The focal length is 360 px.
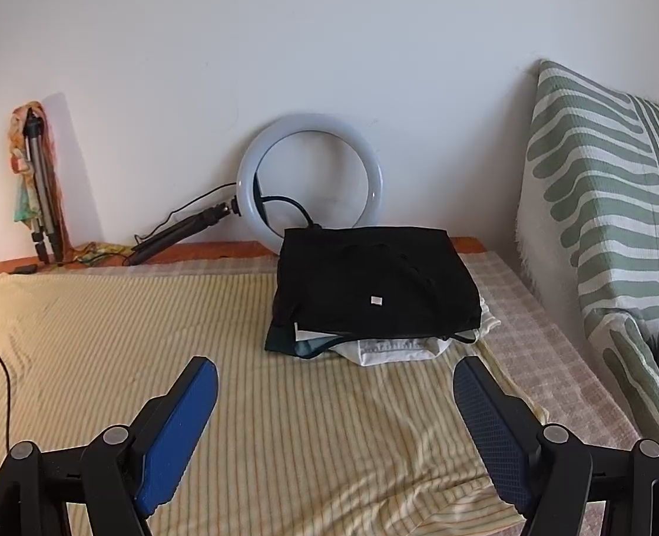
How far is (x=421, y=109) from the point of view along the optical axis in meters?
0.57

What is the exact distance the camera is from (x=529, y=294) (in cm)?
52.5

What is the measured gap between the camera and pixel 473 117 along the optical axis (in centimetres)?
58.5

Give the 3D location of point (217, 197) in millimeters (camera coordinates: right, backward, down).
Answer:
(-197, -604, -123)

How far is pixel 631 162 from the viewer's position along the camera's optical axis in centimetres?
48.9

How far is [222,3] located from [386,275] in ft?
1.58

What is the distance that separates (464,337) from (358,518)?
0.25 m

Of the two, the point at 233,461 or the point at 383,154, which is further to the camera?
the point at 383,154

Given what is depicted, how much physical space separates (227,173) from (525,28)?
0.62 m

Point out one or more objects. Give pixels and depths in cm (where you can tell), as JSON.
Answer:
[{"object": "ring light", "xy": [311, 173]}, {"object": "striped yellow sheet", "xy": [284, 433], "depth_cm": 32.0}]

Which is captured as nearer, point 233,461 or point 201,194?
point 233,461

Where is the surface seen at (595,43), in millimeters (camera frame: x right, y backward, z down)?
(567, -501, -481)

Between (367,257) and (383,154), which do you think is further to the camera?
(383,154)

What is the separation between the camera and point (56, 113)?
46.5 cm

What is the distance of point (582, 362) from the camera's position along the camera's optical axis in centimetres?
38.6

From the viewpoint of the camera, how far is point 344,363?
40.0 centimetres

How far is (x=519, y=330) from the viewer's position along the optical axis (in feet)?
1.48

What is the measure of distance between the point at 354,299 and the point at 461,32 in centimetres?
49.3
